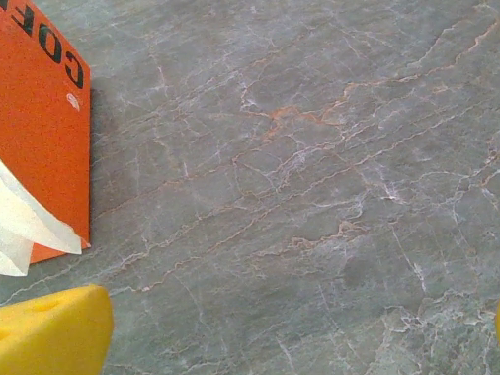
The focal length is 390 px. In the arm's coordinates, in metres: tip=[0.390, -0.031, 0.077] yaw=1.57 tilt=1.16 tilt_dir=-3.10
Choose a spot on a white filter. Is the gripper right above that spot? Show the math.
White filter: pixel (8, 224)
Spot straight below the gripper: (318, 367)
Error right in the image ≈ -0.116 m
Error up in the image ≈ 0.042 m
Image right, in the arm's axes = (cos(yaw), sin(yaw)) = (cos(1.57), sin(1.57)) = (0.001, 1.000)
Image up, in the arm's axes = (-sin(yaw), cos(yaw)) = (-1.000, 0.001)
Move = error right × image right + error up × image up = -0.116 × (0.001, 1.000) + 0.042 × (-1.000, 0.001) = (-0.042, -0.116) m
Goal = tip + move = (0.390, -0.031) + (-0.042, -0.116) = (0.348, -0.147) m
Length of the move = √((-0.042)² + (-0.116)²) = 0.123 m
Lined up (within 0.02 m)? 0.123 ≥ 0.02, so no
